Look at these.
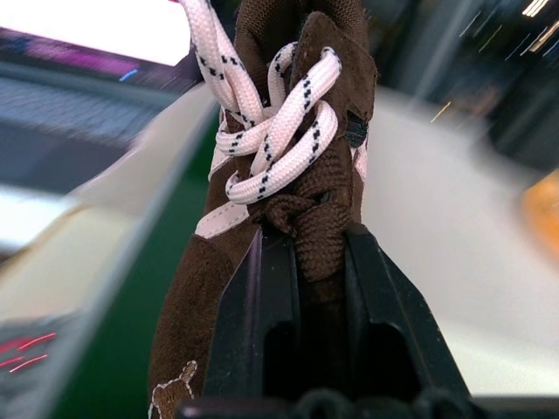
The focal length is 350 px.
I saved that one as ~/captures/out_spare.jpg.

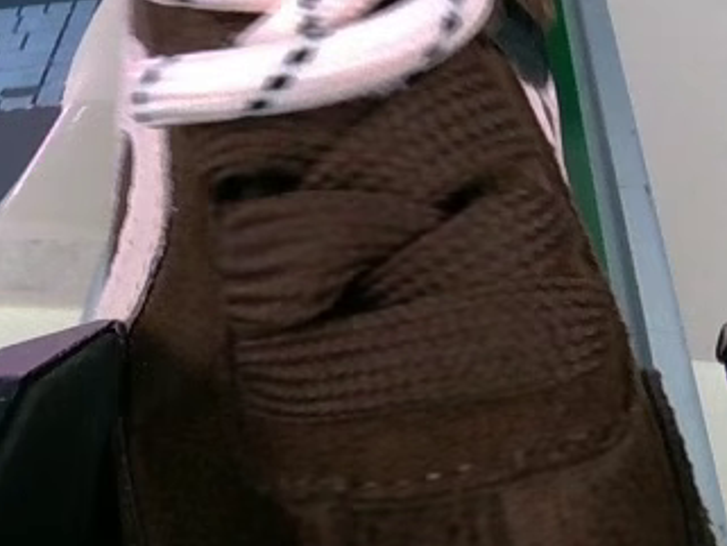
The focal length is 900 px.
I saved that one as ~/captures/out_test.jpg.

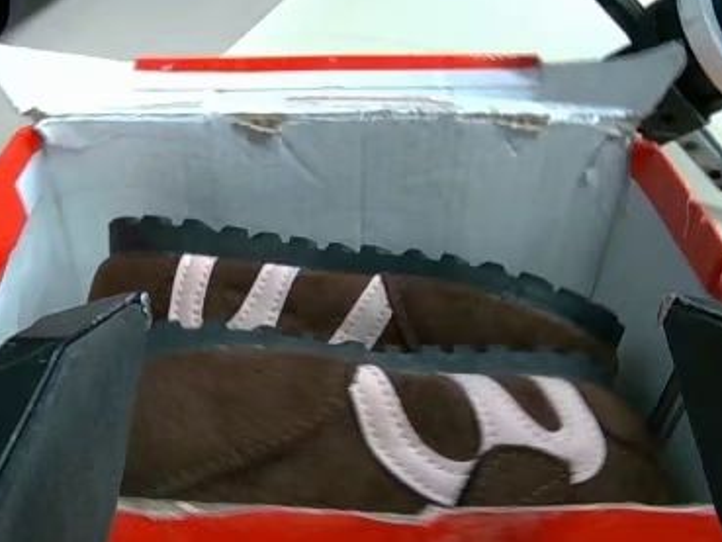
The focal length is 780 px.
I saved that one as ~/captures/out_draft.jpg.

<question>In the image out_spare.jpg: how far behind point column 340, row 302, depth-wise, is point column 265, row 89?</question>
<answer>Approx. 2.7 cm</answer>
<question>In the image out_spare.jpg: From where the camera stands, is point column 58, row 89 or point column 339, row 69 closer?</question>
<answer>Point column 339, row 69</answer>
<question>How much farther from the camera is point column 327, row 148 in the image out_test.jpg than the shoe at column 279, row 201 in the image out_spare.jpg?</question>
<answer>2.2 cm</answer>
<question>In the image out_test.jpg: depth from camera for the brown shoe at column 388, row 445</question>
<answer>Approx. 9.1 cm</answer>
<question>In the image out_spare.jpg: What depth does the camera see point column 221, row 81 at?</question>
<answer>Approx. 8.3 cm</answer>
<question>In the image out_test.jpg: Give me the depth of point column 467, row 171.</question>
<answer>Approx. 9.9 cm</answer>
